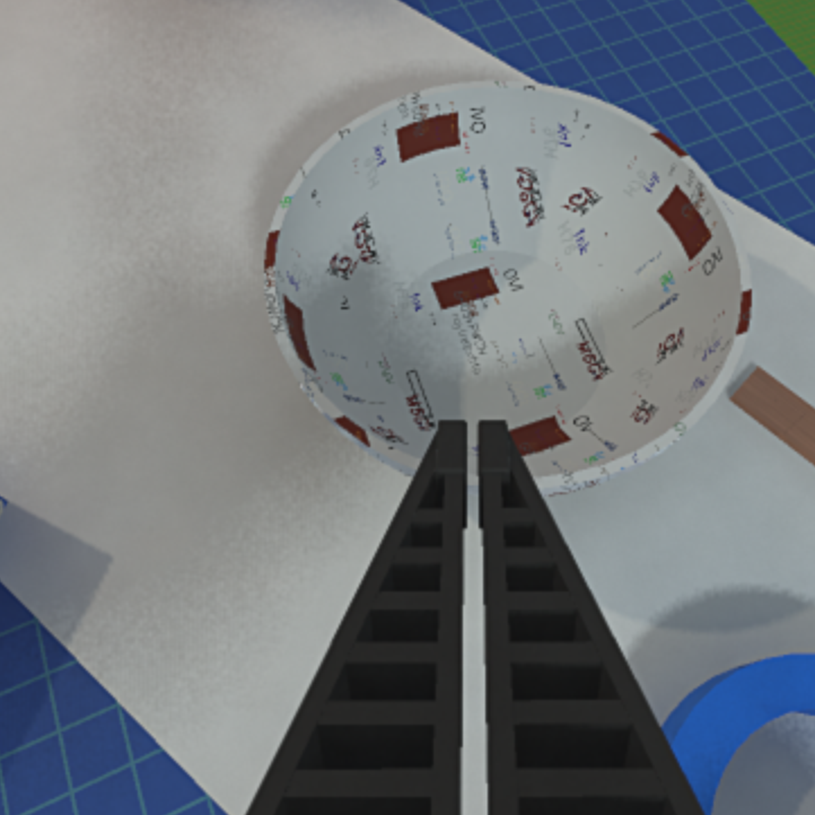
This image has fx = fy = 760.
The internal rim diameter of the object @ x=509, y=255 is 15.1cm.
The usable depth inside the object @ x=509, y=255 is 5.7cm.
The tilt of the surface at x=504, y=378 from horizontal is 0 deg.
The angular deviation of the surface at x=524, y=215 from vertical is 43 deg.
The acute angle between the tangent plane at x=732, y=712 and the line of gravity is 90 deg.
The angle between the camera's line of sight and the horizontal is 66 deg.
